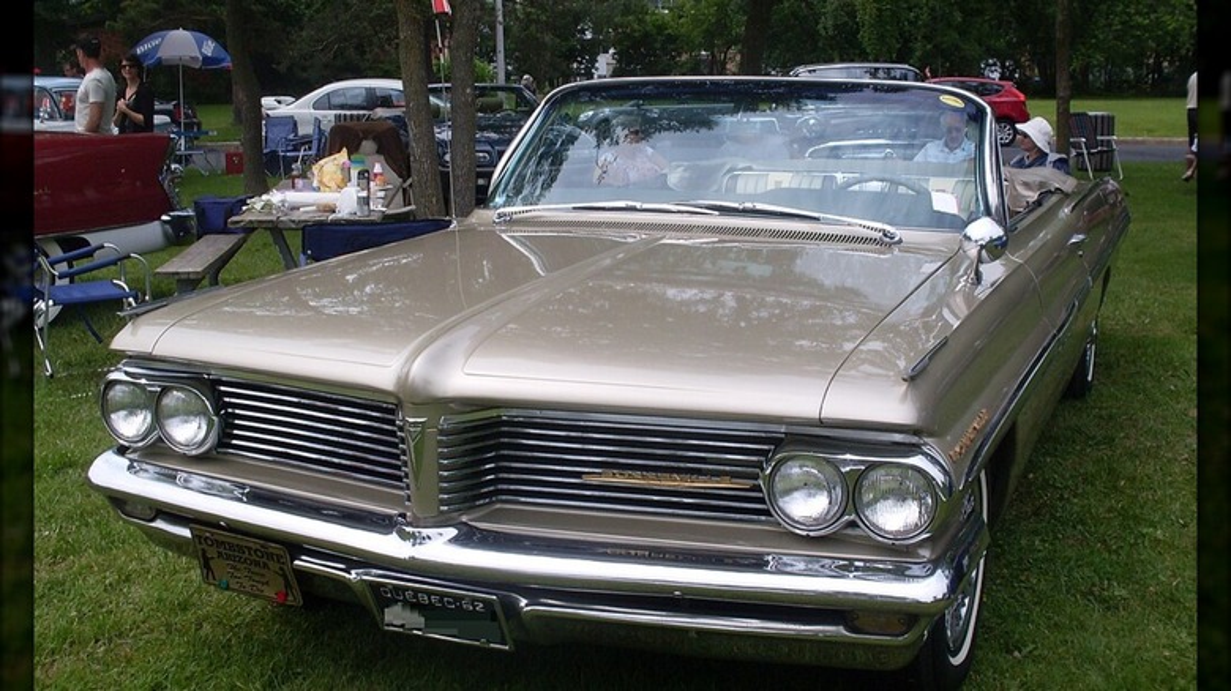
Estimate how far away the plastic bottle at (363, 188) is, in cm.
693.8
